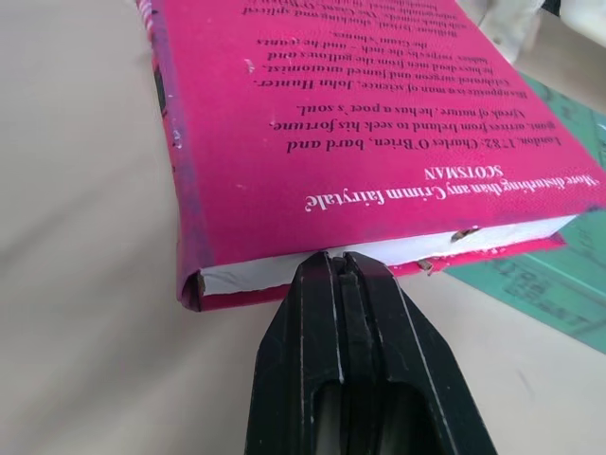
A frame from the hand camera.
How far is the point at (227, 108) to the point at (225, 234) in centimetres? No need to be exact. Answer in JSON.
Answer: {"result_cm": 4}
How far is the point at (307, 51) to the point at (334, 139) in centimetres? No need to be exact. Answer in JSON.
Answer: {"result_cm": 4}
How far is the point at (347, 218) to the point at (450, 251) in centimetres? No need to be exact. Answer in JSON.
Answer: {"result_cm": 4}
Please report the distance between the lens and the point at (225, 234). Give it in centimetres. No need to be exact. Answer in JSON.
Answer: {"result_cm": 9}
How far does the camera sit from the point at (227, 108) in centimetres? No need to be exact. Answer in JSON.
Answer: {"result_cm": 11}
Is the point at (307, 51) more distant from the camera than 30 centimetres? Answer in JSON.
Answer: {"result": false}
